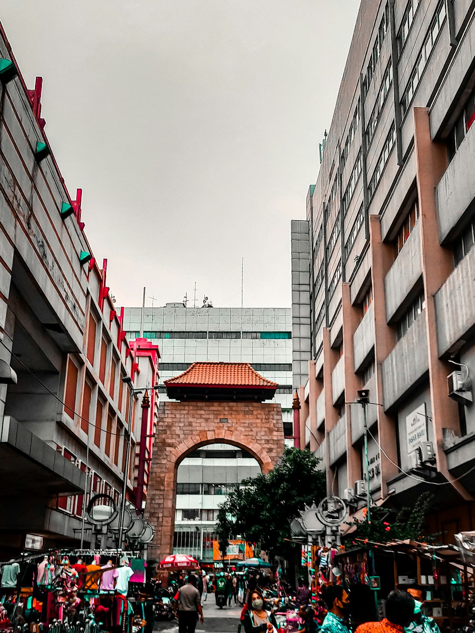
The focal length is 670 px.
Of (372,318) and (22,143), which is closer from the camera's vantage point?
(22,143)

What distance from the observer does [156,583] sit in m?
26.3

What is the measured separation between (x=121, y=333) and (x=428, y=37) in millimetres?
21183

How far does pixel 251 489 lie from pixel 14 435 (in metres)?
20.1

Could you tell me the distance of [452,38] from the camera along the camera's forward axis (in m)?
15.9

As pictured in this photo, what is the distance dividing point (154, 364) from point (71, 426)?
24487mm

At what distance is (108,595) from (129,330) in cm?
6320

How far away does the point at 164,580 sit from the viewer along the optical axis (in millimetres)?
35406

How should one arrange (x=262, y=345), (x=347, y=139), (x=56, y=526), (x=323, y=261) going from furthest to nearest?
(x=262, y=345) → (x=323, y=261) → (x=347, y=139) → (x=56, y=526)

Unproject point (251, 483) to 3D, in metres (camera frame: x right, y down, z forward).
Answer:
(0.69, 7.96, 31.83)

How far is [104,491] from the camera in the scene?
30.8m

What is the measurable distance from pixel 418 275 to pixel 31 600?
1183 cm

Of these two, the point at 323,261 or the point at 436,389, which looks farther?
the point at 323,261

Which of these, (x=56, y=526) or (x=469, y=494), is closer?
(x=469, y=494)

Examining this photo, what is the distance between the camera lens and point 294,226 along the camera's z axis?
4553cm

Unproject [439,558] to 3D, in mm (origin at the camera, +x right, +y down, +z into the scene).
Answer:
(3516, 4216, 11664)

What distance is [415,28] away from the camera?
19875 millimetres

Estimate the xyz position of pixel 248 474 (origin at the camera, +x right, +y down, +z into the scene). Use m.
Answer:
(1.02, 15.15, 64.06)

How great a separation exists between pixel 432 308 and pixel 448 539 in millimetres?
6158

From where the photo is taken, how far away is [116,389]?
3422cm

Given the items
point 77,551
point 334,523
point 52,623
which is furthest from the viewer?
point 334,523

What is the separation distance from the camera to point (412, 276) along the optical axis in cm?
1816

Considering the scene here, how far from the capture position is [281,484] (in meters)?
29.7
